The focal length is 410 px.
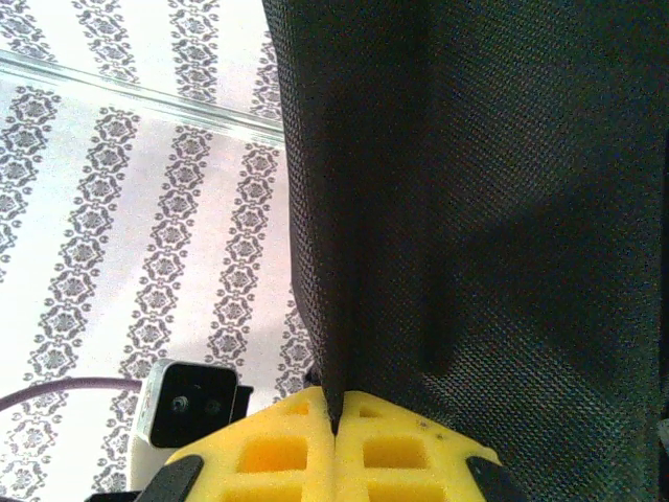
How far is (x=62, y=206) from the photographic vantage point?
0.705 m

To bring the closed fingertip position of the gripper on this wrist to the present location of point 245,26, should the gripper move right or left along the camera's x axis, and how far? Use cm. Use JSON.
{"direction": "left", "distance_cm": 12.9}

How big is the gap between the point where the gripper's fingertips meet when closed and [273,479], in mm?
36

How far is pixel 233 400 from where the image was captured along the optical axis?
22.6 cm

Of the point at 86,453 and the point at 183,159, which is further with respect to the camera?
the point at 183,159

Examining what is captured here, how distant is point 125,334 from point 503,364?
2.370ft

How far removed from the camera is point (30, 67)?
70.9 centimetres

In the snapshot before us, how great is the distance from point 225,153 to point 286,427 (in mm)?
798

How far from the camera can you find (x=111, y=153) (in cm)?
74.5

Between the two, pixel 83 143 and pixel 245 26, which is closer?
pixel 245 26

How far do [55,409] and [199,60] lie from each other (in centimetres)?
60.8

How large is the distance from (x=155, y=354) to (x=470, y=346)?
0.705 metres

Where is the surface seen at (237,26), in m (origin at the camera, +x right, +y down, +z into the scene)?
(-0.139, -0.328, 0.585)

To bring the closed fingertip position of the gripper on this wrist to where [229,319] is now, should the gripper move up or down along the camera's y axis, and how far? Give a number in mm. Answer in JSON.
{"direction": "down", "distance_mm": 82}

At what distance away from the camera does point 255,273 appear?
2.574 feet

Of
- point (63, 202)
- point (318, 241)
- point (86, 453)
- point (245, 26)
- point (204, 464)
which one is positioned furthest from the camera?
point (63, 202)

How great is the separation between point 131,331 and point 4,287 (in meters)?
0.205

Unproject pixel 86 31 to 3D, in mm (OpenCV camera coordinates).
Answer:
(-385, -346, 629)

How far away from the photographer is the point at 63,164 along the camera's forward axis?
71.7 cm

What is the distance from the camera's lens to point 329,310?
0.089 m

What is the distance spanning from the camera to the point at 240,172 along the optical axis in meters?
0.811

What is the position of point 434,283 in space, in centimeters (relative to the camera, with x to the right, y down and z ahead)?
(2.8, 0.8, 11.7)

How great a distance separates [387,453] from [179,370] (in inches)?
6.61

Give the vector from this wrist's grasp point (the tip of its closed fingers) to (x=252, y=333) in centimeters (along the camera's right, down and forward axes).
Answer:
(-15.3, 10.8, 66.9)

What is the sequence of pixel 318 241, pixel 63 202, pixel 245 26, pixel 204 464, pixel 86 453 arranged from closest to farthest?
pixel 204 464, pixel 318 241, pixel 245 26, pixel 86 453, pixel 63 202

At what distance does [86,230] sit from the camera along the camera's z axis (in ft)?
2.329
